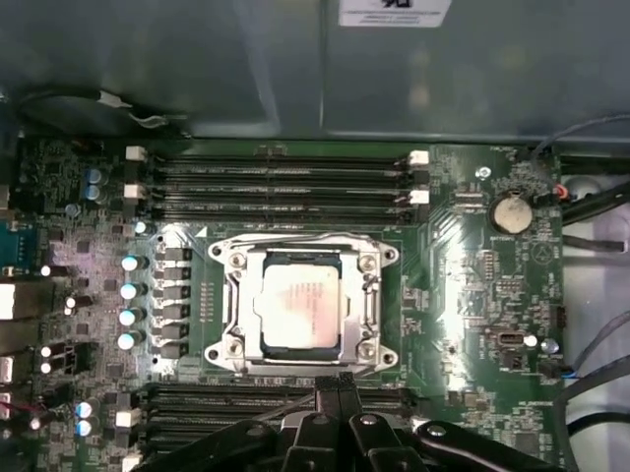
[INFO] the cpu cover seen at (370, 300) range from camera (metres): 0.206
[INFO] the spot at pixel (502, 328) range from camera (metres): 0.211
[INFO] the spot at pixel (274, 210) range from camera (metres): 0.214
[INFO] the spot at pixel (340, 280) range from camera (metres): 0.206
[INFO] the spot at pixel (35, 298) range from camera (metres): 0.200
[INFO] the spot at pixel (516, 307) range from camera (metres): 0.212
